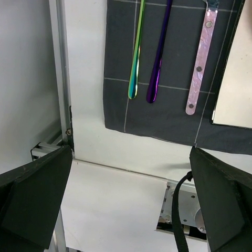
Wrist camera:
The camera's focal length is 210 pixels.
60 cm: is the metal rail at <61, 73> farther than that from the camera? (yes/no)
No

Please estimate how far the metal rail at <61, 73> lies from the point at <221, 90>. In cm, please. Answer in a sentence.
The straight-line distance between the metal rail at <61, 73> and the point at <221, 90> is 23.6 cm.

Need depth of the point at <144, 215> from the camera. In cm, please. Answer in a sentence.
The camera sees the point at <144, 215> at a depth of 37.6 cm.

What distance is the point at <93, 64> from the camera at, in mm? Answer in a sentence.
In this image, the depth of the point at <93, 64> is roughly 268 mm.

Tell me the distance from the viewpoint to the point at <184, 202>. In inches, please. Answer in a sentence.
The z-distance from the camera to the point at <184, 202> is 12.5 in.

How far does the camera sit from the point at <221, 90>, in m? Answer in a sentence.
Relative to the camera, the point at <221, 90> sits at a depth of 0.224 m.

